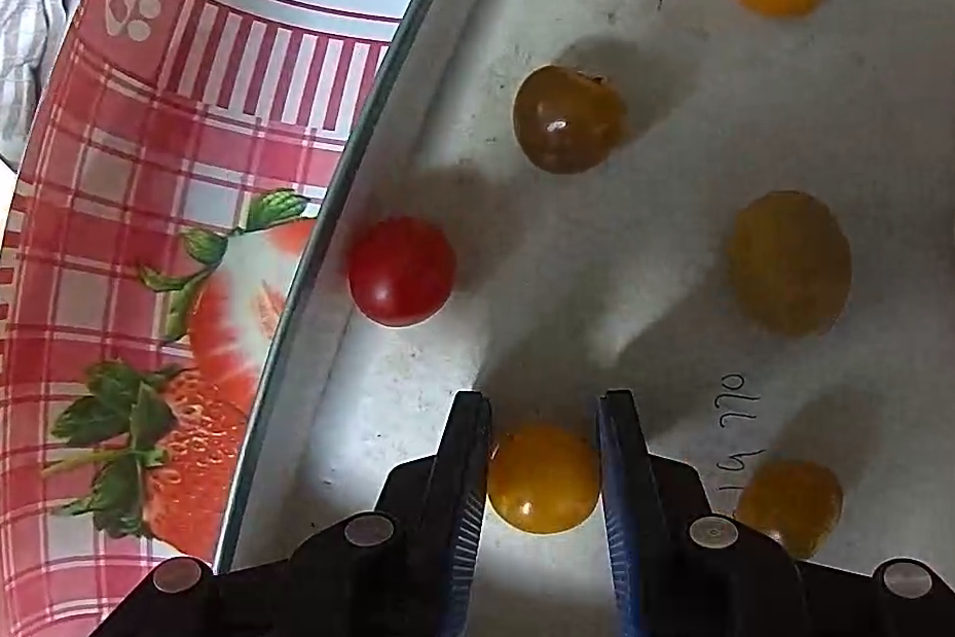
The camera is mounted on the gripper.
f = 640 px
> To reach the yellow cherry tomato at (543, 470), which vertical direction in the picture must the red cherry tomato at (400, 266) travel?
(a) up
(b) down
(b) down
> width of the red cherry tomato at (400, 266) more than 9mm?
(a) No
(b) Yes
(b) Yes
